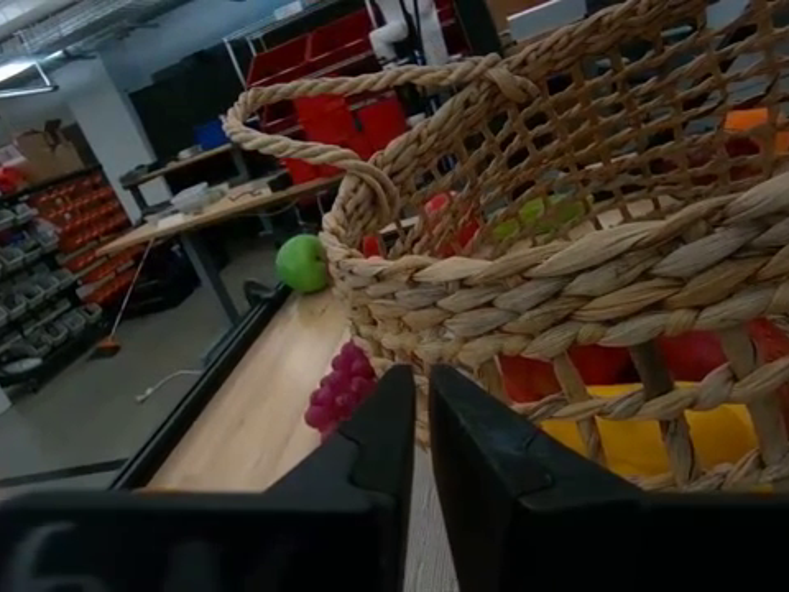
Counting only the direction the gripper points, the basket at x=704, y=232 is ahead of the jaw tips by 13 mm.
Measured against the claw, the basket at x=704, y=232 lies right.
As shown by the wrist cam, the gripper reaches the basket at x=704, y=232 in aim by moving up.
